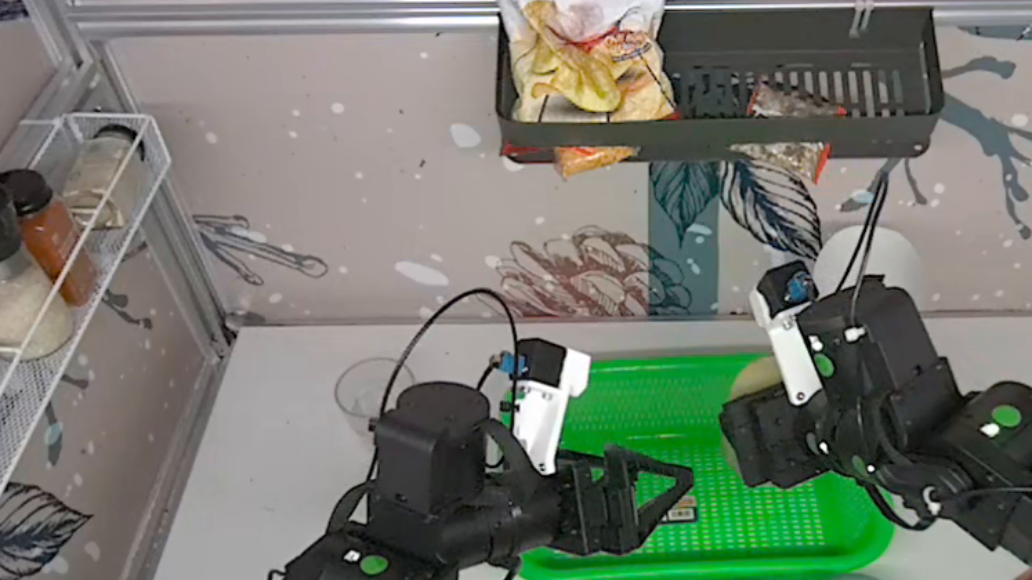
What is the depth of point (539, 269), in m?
1.231
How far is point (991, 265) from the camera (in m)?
1.232
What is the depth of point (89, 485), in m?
1.005
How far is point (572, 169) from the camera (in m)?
0.911
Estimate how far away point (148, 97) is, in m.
1.045
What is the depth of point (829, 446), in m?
0.646
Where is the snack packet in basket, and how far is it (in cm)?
(767, 101), 92.5 cm
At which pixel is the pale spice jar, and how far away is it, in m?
(100, 184), 0.851 m
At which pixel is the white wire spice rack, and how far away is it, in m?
(96, 178), 0.854 m
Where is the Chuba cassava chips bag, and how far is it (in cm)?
(590, 42), 87.5 cm
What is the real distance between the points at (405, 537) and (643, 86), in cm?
47.7
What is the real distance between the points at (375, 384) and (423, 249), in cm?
19.6
